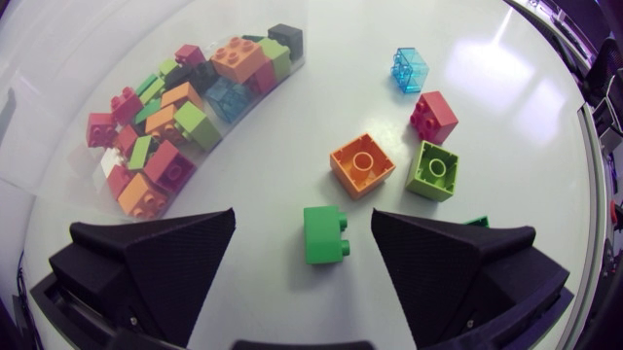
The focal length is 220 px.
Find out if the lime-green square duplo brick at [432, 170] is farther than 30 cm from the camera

No.

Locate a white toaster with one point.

Not visible.

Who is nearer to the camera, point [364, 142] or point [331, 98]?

point [364, 142]

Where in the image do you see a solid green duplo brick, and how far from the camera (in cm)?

[326, 234], 11 cm

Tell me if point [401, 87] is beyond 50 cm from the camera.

No.

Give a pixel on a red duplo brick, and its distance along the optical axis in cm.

[434, 116], 14 cm

